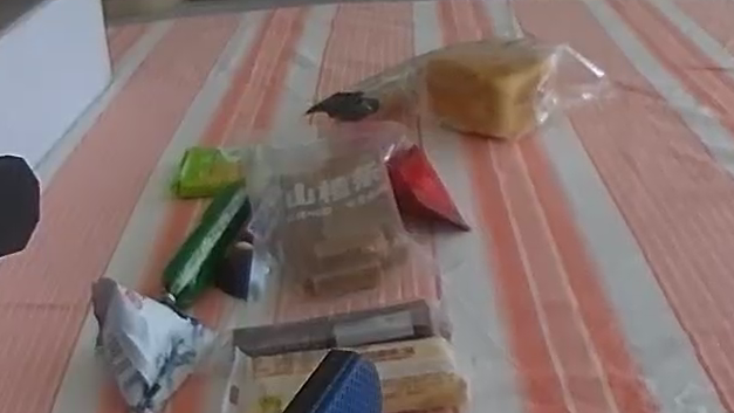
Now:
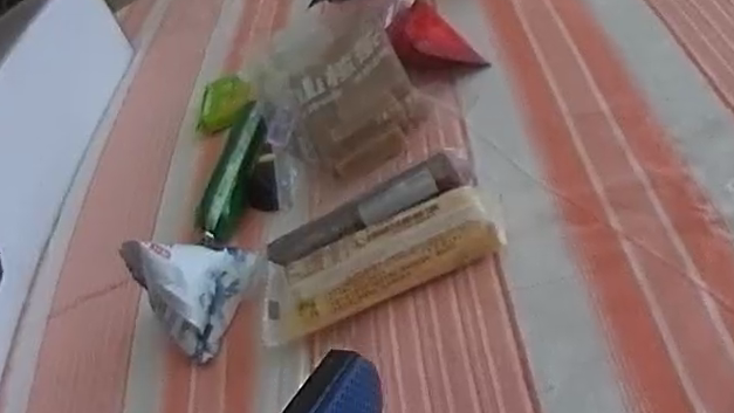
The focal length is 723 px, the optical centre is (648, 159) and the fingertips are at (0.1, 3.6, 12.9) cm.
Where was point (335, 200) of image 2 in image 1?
[304, 311]
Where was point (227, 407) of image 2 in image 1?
out of view
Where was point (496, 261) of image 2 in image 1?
out of view
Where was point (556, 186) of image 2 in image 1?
[520, 362]
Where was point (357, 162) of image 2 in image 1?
[332, 282]
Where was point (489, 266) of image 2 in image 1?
out of view
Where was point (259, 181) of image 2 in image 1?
[231, 265]
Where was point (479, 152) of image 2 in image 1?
[451, 310]
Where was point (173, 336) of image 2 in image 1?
[118, 382]
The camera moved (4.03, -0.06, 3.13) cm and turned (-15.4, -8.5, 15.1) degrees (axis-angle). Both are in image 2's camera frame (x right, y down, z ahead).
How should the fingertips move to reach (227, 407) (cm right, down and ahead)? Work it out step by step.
Same point in image 1: out of view, so can't triangulate
Depth ≈ 23.2 cm
Right of the camera ≈ -16.2 cm
Down from the camera ≈ 9.5 cm
From the fingertips = (right, down, depth) - fingertips = (-16.2, 9.5, 23.2) - (0.1, 3.6, 12.9) = (-16.3, 5.9, 10.3) cm
Would closing now pinch that exact spot? no
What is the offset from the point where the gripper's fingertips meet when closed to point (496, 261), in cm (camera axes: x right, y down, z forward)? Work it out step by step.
Same point in image 1: out of view, so can't triangulate
Depth ≈ 26.1 cm
Right of the camera ≈ -5.6 cm
Down from the camera ≈ 3.8 cm
From the fingertips = (right, down, depth) - fingertips = (-5.6, 3.8, 26.1) - (0.1, 3.6, 12.9) = (-5.7, 0.2, 13.2) cm
Would closing now pinch that exact spot? no
